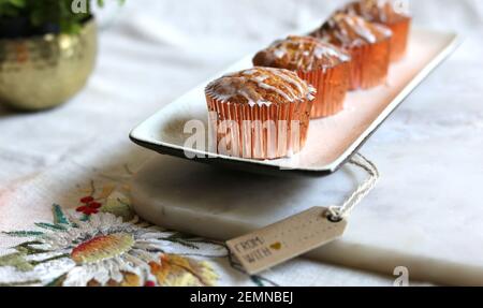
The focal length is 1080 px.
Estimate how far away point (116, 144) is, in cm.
86.6
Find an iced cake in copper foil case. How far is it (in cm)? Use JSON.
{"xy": [260, 113], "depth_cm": 73.1}
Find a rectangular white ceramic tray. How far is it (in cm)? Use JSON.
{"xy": [323, 132], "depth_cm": 78.5}
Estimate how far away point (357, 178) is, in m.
0.726
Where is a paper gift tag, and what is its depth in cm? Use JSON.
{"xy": [286, 239], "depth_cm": 66.1}
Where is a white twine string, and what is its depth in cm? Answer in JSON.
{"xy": [359, 191], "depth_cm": 70.1}
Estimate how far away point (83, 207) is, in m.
0.749
